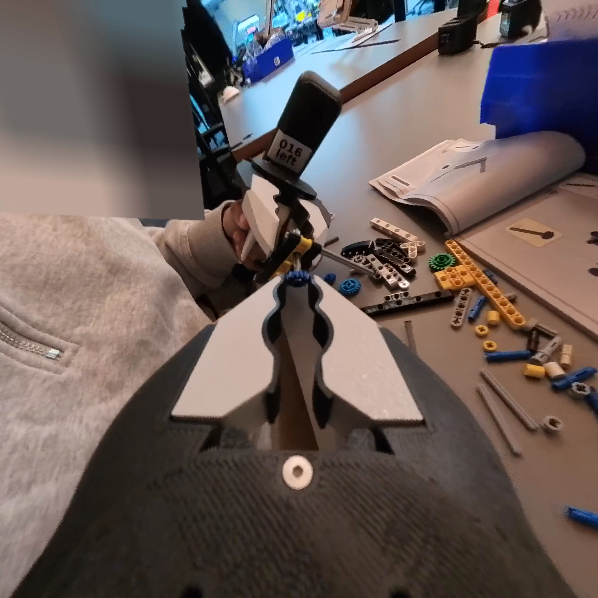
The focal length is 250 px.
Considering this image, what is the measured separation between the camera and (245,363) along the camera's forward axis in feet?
0.258

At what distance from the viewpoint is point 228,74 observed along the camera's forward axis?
7.200 feet

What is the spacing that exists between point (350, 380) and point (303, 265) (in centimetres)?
10.4

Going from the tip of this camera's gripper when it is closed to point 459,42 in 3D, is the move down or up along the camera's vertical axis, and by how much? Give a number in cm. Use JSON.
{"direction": "up", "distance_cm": 54.5}

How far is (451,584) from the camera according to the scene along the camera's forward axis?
0.123ft

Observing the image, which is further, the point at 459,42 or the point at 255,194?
the point at 459,42

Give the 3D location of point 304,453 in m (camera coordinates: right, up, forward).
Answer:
(0.001, -0.033, 0.053)

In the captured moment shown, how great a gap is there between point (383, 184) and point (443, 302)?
8.40 inches

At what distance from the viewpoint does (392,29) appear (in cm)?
90.2

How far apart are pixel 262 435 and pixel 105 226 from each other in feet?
0.757

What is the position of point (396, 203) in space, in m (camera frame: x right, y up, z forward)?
(0.126, 0.124, 0.326)

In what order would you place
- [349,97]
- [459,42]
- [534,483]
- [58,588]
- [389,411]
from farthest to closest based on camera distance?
1. [349,97]
2. [459,42]
3. [534,483]
4. [389,411]
5. [58,588]

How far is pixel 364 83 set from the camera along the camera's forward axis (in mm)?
673

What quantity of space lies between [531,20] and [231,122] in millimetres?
928

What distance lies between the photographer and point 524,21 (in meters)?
0.473

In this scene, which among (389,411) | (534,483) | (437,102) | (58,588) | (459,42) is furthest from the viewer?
(459,42)

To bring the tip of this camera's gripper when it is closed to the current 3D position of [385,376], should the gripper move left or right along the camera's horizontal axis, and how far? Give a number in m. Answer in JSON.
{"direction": "right", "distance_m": 0.026}

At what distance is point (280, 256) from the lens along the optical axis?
159mm

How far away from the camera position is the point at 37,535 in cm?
11.3

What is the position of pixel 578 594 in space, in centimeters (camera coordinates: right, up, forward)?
(12.0, -12.7, 10.8)

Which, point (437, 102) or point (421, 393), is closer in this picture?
point (421, 393)

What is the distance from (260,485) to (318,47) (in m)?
2.028

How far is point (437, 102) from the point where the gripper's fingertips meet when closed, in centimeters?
52.7

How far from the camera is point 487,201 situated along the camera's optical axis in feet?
0.777

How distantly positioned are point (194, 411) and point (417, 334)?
7.48 inches

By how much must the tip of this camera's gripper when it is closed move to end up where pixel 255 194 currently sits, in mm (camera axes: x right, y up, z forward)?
(-32, 64, 35)

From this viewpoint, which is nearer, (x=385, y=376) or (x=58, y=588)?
(x=58, y=588)
